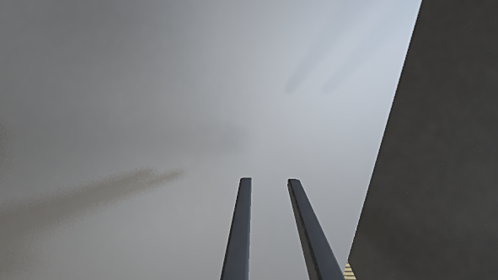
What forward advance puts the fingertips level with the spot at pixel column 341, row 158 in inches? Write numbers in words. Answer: three inches
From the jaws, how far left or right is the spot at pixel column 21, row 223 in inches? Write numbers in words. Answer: ten inches to the left
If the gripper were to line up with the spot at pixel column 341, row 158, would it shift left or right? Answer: right
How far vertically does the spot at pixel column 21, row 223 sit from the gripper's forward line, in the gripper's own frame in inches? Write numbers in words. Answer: four inches down
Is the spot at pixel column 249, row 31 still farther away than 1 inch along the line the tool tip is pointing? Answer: yep
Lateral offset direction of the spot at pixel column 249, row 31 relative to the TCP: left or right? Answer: left
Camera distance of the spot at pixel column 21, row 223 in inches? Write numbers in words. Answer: eight inches
